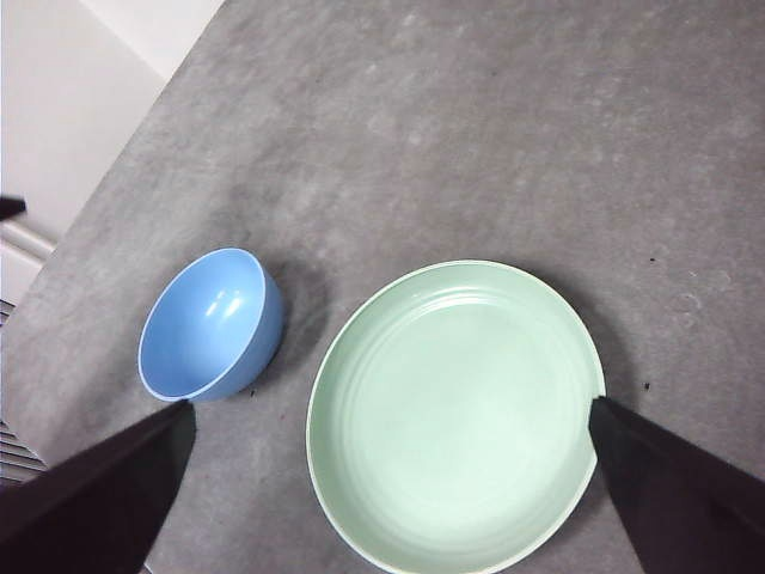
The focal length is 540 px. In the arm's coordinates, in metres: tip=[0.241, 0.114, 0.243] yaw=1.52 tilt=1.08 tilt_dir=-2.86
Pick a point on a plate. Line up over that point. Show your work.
Plate: at (454, 413)
Spot straight below the gripper: (611, 561)
Gap right in the image ≈ -0.076 m
Gap up in the image ≈ 0.089 m
Image right, in the arm's axes = (cos(yaw), sin(yaw)) = (cos(1.52), sin(1.52)) = (0.051, 0.999)
Image up, in the arm's axes = (-sin(yaw), cos(yaw)) = (-0.999, 0.051)
Move = gap right · image right + gap up · image up = -0.076 · (0.051, 0.999) + 0.089 · (-0.999, 0.051) = (-0.093, -0.071) m
Target = tip + move = (0.241, 0.114) + (-0.093, -0.071) = (0.148, 0.043) m
Distance to move = √((-0.093)² + (-0.071)²) = 0.117 m
Lined up to begin with (within 0.02 m)? 0.117 ≥ 0.02, so no
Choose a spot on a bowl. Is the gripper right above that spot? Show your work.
Bowl: at (209, 327)
Spot straight below the gripper: (611, 561)
Gap right in the image ≈ -0.308 m
Gap up in the image ≈ 0.213 m
Image right, in the arm's axes = (cos(yaw), sin(yaw)) = (cos(1.52), sin(1.52)) = (0.051, 0.999)
Image up, in the arm's axes = (-sin(yaw), cos(yaw)) = (-0.999, 0.051)
Move = gap right · image right + gap up · image up = -0.308 · (0.051, 0.999) + 0.213 · (-0.999, 0.051) = (-0.228, -0.297) m
Target = tip + move = (0.241, 0.114) + (-0.228, -0.297) = (0.013, -0.183) m
Distance to move = √((-0.228)² + (-0.297)²) = 0.374 m
Lined up (within 0.02 m)? 0.374 ≥ 0.02, so no
